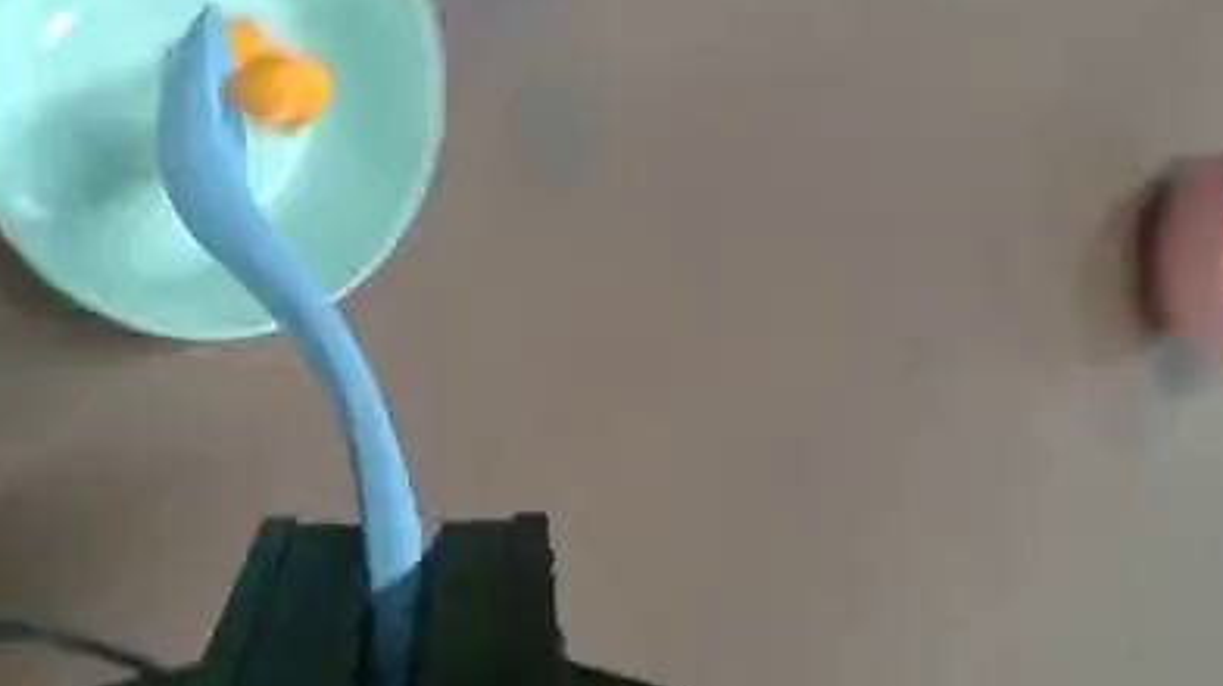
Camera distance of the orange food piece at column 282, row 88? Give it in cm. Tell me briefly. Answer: The range from the camera to the orange food piece at column 282, row 88 is 29.5cm.
